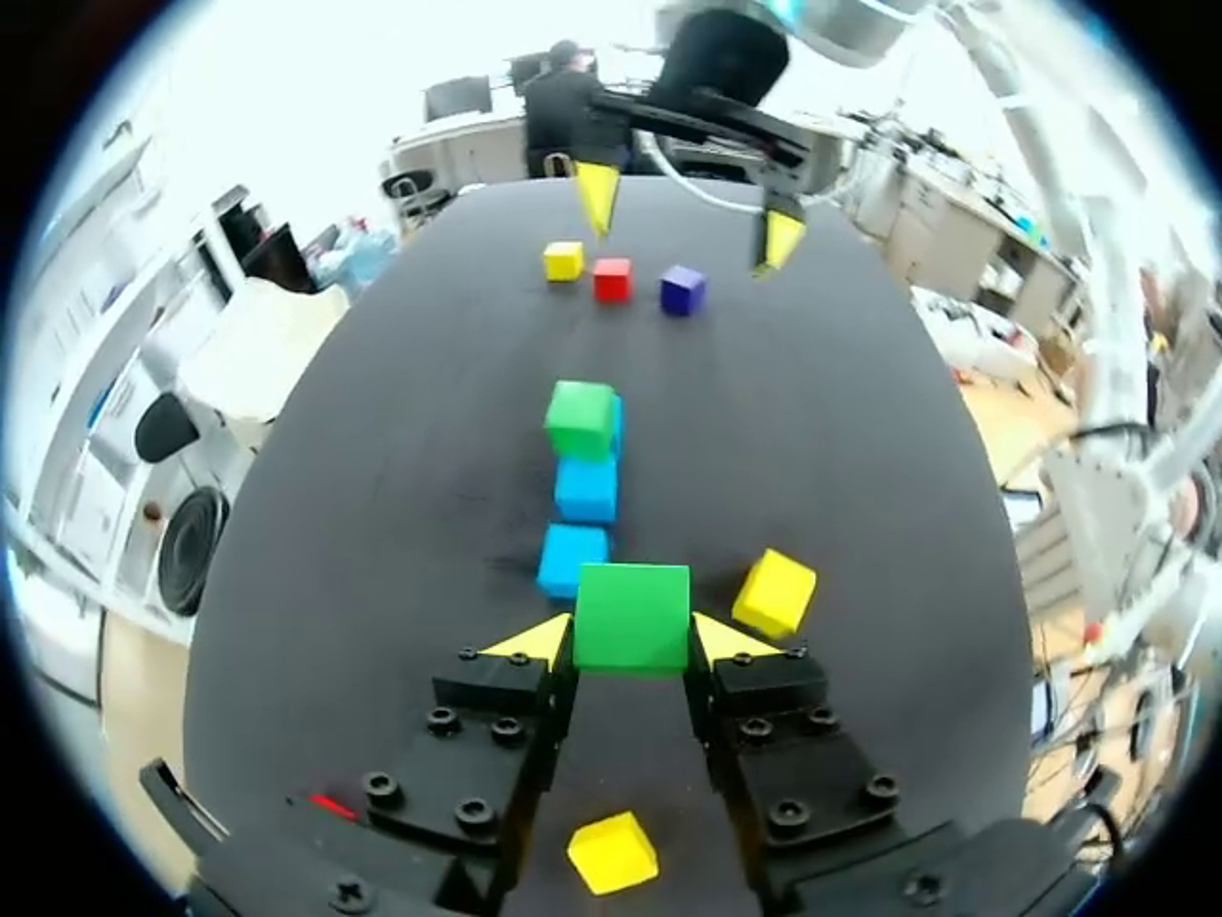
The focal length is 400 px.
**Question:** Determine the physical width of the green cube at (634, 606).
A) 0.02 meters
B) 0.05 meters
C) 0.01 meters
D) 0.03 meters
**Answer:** D) 0.03 meters

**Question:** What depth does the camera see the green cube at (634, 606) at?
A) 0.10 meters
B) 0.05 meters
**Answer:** A) 0.10 meters

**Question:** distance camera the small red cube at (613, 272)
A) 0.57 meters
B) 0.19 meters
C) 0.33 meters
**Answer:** C) 0.33 meters

